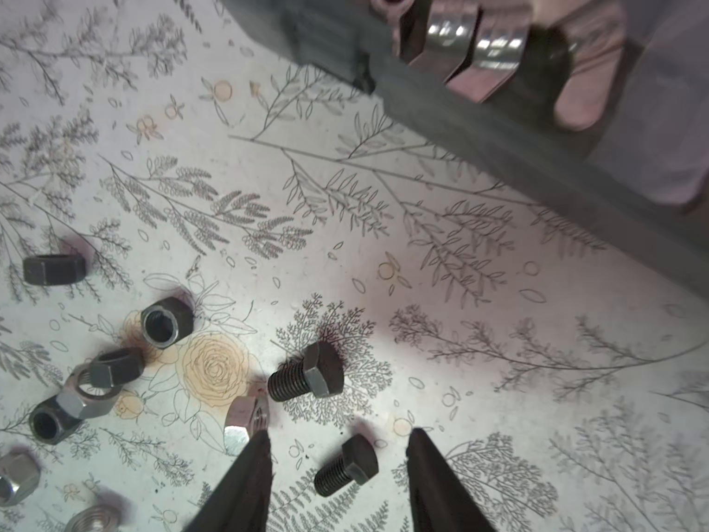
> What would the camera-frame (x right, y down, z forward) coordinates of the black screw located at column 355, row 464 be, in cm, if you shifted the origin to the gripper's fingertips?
(0.8, 3.0, 4.5)
